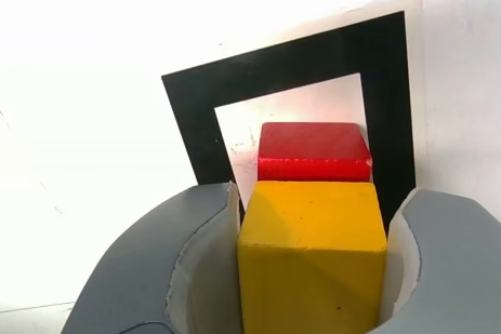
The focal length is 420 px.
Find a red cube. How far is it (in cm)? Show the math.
Pixel: (295, 150)
Edges: (259, 151), (369, 151)
Apparent span = 369 − 259 = 110 px
Real span ≈ 3.9 cm
Depth = focal length × real span ÷ apparent span = 420 × 3.9 ÷ 110 = 14.9 cm
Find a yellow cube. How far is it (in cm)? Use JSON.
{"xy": [295, 285], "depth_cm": 11.5}
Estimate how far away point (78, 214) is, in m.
0.22
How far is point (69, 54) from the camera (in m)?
0.18
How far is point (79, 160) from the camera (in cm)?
20.2
